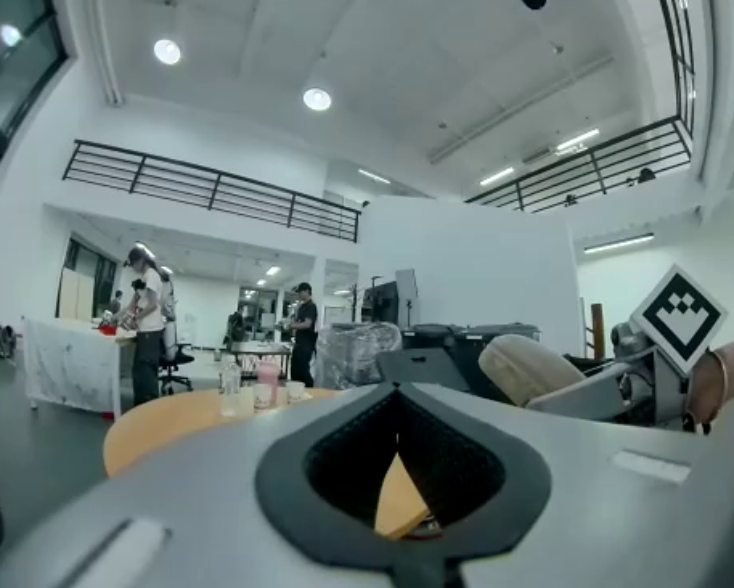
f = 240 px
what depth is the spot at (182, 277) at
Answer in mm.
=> Approximately 6659 mm.
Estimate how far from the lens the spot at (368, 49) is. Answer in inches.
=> The spot at (368, 49) sits about 130.7 in away.
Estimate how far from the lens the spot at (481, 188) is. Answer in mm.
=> Its depth is about 6956 mm.
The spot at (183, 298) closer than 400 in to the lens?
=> yes
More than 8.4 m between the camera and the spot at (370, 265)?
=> no
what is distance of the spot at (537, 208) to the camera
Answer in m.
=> It's about 4.837 m away.
